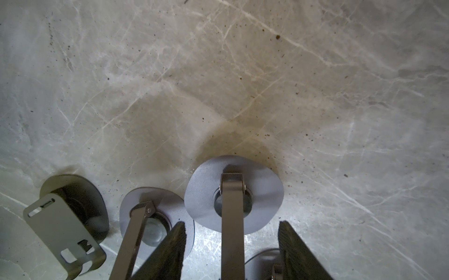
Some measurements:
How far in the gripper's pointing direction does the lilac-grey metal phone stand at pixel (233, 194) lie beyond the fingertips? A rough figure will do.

0.02 m or so.

